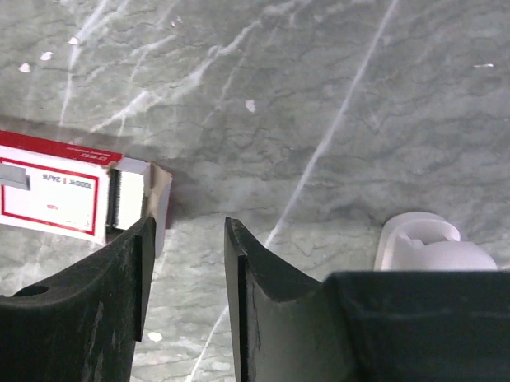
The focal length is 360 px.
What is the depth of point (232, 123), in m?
0.147
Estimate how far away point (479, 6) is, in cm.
12.5
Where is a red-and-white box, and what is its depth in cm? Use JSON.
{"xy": [72, 190], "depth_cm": 14.6}
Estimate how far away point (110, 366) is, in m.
0.084
